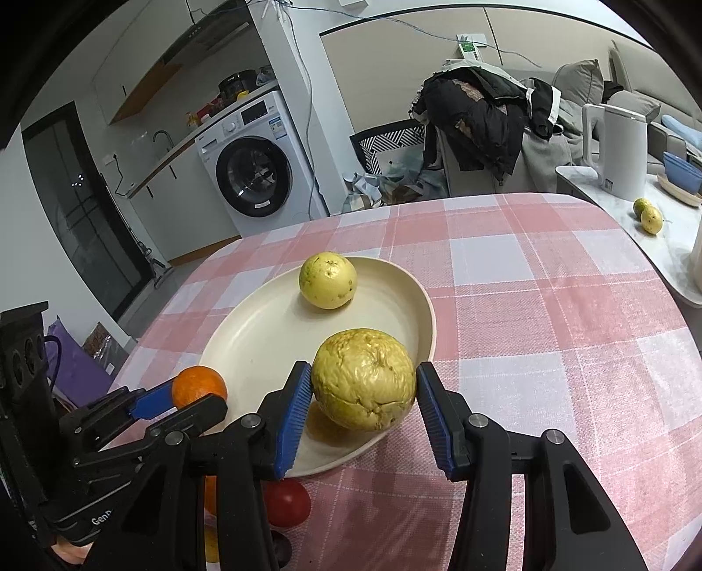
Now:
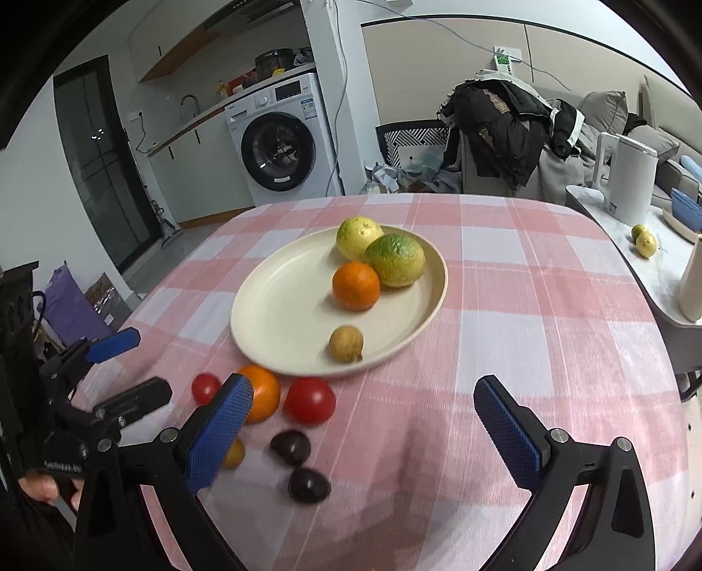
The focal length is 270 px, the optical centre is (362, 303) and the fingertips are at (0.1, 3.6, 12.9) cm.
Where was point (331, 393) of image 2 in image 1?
[305, 492]
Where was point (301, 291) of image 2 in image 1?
[268, 349]
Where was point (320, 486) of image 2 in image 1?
out of view
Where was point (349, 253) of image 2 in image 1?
[317, 301]
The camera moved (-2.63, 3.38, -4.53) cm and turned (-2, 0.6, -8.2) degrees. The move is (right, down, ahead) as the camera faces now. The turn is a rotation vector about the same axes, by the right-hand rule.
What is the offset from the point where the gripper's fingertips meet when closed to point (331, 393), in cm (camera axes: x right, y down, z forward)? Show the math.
Match in image 1: (305, 492)
Lens distortion: too large to triangulate
Depth by eye ~ 15.8 cm
Right of the camera ~ -1.9 cm
Down from the camera ~ 5.5 cm
Offset = (right, down, depth) - fingertips = (-1.9, 5.5, 15.8) - (0.1, 3.6, 12.9) = (-2.0, 1.9, 2.9) cm
Is that point where the fingertips would close? no
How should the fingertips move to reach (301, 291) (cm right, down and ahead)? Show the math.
Match in image 1: (268, 349)
Lens distortion: too large to triangulate
Depth by eye ~ 26.7 cm
Right of the camera ~ -6.2 cm
Down from the camera ~ -1.2 cm
Offset = (right, down, depth) - fingertips = (-6.2, -1.2, 26.7) - (0.1, 3.6, 12.9) = (-6.3, -4.8, 13.8) cm
Is that point where the fingertips would close? no
